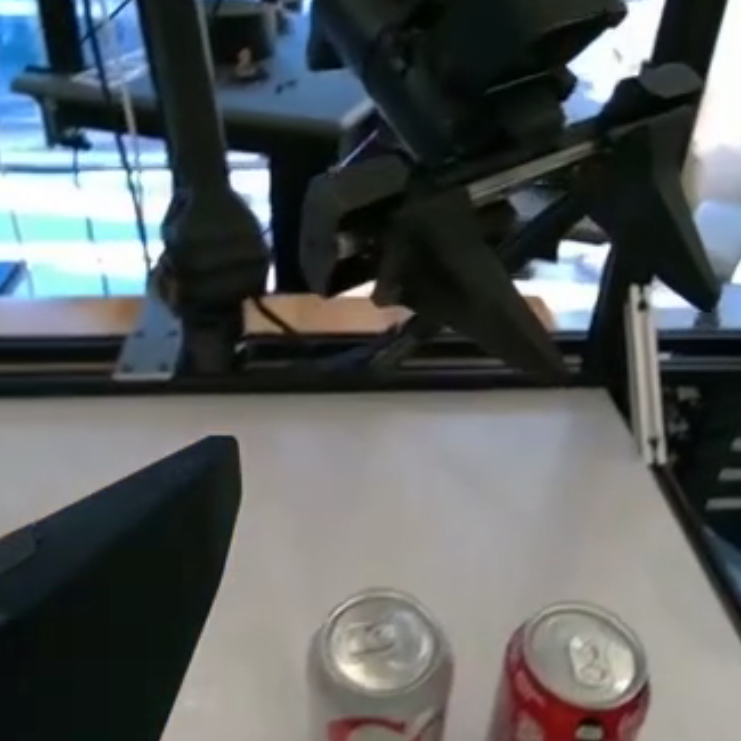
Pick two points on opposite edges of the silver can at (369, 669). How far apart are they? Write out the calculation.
Actual size ≈ 6.1 cm
Endpoints: (308, 669), (452, 669)
Size in pixels = 452 − 308 = 144 px
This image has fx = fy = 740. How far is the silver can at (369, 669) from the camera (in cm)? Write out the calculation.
Distance = focal length × actual size / size in pixels = 740 × 6.1 / 144 = 31.3 cm
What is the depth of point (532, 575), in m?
0.508
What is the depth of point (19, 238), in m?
2.453
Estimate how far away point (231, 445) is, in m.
0.104
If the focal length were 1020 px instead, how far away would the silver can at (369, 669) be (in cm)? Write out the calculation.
Distance = focal length × actual size / size in pixels = 1020 × 6.1 / 144 = 43.2 cm
